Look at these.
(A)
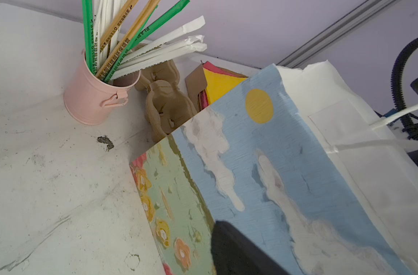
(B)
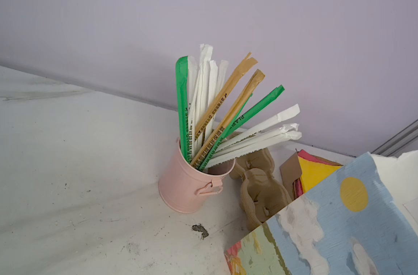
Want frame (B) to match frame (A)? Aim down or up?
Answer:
down
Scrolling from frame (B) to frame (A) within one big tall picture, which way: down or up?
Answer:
down
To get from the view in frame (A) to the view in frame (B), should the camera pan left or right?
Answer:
left
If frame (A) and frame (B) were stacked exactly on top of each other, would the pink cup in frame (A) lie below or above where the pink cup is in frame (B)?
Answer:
above
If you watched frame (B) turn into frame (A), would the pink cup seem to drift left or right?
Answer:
left
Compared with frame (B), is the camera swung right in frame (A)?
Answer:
yes
